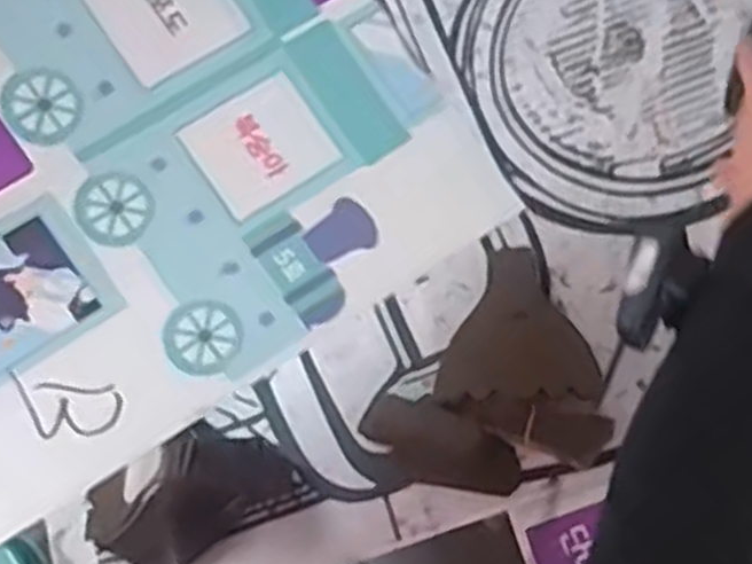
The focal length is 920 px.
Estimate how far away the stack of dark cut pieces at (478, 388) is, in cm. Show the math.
Edge pixels: (535, 255), (384, 453)
Real size ~ 23.0 cm
Apparent size = sqrt((535 - 384)**2 + (453 - 255)**2) = 249 px
Depth = focal length * real size / apparent size = 920 * 23.0 / 249 = 85.0 cm
